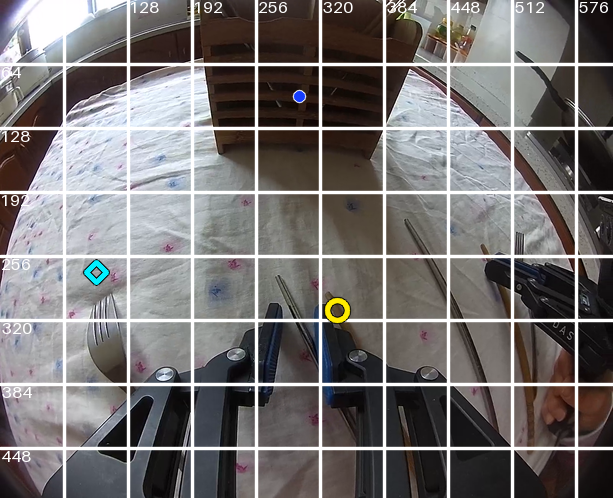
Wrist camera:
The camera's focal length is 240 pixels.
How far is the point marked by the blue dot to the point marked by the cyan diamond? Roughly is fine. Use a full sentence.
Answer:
The distance separating the point marked by the blue dot and the point marked by the cyan diamond is roughly 191mm.
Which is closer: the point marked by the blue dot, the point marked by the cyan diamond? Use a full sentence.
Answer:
Looking at the point marked by the blue dot and the point marked by the cyan diamond, the camera sits closer to the point marked by the cyan diamond.
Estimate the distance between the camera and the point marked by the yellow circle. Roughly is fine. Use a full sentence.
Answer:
The point marked by the yellow circle lies at roughly 130mm from the camera.
